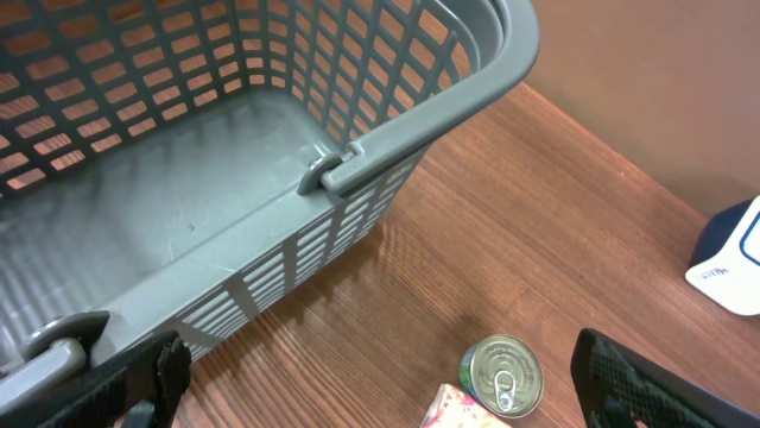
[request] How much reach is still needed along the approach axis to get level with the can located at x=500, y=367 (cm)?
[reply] 20cm or so.
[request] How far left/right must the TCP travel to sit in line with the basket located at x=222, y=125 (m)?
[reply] From here, 0.18m left.
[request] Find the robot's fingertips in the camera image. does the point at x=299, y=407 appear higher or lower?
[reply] The point at x=299, y=407 is lower in the camera image.
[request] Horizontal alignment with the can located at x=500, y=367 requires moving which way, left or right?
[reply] Right, as far as I can tell.
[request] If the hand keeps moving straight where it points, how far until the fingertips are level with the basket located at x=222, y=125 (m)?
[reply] About 0.36m along the axis.
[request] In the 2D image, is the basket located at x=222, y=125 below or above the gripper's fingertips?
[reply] In the 2D image, the basket located at x=222, y=125 is above the gripper's fingertips.
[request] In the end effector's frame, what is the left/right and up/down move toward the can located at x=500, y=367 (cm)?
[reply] Go 12cm right and 23cm down.
